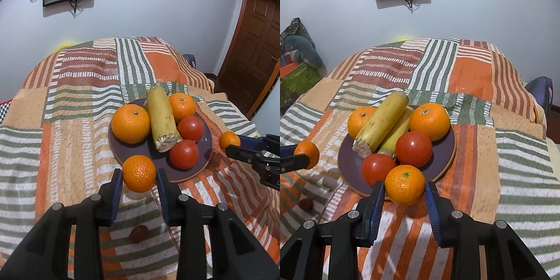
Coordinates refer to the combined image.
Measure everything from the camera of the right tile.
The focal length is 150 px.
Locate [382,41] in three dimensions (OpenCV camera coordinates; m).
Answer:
(-0.288, -0.840, 1.046)

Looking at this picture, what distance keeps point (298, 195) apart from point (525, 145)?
410 mm

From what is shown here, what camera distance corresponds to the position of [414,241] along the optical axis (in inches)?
5.22

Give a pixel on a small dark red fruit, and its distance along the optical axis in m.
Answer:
[306, 203], 0.164 m

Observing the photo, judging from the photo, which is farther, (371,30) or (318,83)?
(371,30)

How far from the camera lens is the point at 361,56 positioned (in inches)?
16.67

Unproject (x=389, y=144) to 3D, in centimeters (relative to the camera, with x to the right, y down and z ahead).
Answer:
(-4.3, 0.6, 20.9)

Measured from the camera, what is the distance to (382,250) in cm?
12.5

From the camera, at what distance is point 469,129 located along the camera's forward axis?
253mm

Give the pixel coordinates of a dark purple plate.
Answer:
[447, 156]

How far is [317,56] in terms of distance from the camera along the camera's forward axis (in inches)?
40.93

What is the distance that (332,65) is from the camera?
1214mm

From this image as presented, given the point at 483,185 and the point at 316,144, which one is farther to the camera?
the point at 316,144

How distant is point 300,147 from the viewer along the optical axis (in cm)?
14.4

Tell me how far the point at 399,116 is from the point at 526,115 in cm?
32.3

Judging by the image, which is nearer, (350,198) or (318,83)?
(350,198)

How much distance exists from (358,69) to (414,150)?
0.363m

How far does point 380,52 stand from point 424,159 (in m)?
0.417

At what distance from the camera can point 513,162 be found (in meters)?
0.195
